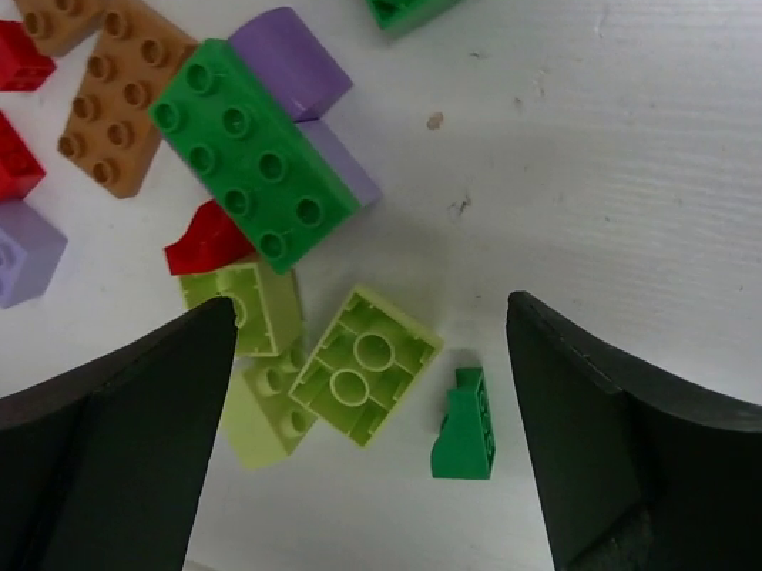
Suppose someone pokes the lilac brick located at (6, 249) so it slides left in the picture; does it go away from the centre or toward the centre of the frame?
away from the centre
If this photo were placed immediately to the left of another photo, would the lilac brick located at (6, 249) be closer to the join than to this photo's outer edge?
no
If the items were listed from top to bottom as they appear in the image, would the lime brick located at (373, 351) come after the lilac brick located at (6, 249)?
yes
